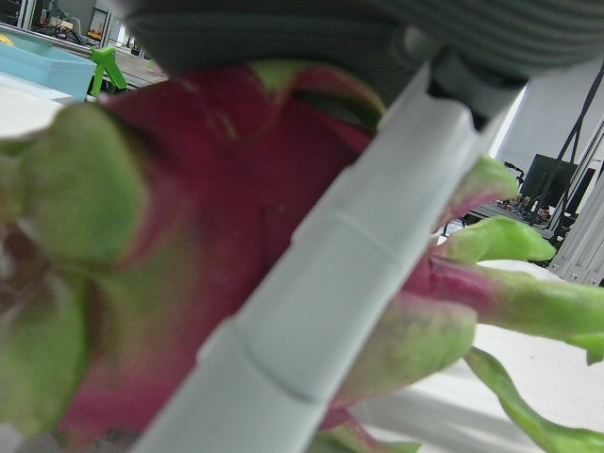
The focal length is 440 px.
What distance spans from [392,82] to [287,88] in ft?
0.07

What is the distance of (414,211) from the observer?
0.222 feet

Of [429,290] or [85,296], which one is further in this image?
[429,290]

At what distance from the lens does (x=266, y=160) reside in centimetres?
8.4

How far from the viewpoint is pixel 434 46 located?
7.4 cm

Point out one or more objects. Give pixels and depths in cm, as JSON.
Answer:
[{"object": "fruit", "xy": [189, 246], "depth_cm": 7.8}]

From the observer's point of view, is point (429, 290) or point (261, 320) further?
point (429, 290)

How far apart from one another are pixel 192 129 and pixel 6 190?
0.113ft

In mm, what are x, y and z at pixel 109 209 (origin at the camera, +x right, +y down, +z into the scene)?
(-33, -3, 75)

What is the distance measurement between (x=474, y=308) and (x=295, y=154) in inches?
2.51

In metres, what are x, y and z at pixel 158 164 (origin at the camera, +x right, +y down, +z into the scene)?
(-0.026, -0.011, 0.078)

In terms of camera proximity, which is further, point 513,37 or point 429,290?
point 429,290

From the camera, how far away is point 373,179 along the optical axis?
6.8cm

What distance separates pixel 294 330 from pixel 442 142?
0.122 ft

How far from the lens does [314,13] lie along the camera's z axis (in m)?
0.08

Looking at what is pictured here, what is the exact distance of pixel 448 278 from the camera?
109 millimetres

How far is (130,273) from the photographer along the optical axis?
0.08 meters

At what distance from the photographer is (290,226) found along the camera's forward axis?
0.269 ft
